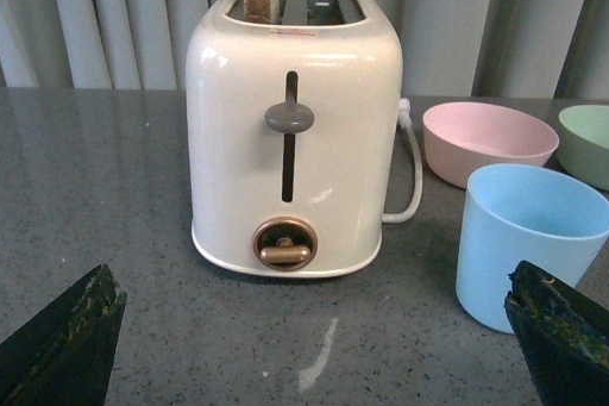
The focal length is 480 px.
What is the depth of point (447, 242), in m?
0.358
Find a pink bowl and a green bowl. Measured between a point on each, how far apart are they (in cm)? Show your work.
Pink bowl: pixel (470, 136), depth: about 48.9 cm
Green bowl: pixel (600, 150), depth: about 40.7 cm
Difference across the image: about 7.9 cm
Depth difference = 48.9 - 40.7 = 8.2 cm
Straight-line distance = sqrt(difference across the image^2 + depth difference^2) = sqrt(7.9^2 + 8.2^2) = 11.4 cm
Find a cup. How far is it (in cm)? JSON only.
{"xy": [528, 213], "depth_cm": 30.1}
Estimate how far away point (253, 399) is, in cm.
24.5
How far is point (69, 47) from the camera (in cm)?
61.9
